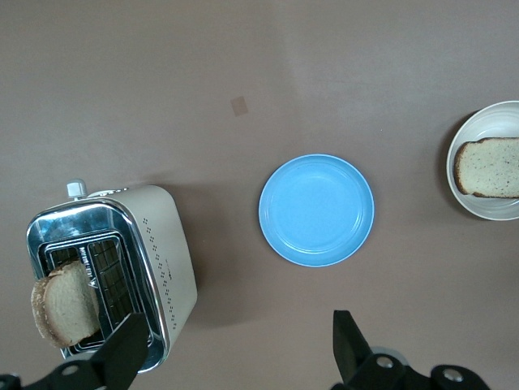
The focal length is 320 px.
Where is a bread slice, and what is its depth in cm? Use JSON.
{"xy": [66, 308], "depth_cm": 38.9}
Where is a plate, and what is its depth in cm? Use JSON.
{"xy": [316, 201], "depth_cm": 55.3}
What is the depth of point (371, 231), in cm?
56.7
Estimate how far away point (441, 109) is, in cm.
53.2
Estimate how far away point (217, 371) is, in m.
0.620
